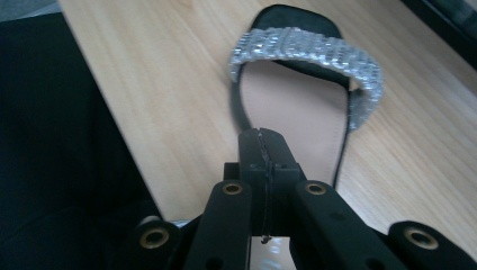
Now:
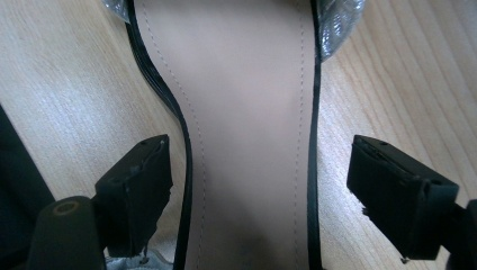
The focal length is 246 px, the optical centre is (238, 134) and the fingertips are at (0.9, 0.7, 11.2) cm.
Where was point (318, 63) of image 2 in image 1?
[346, 132]
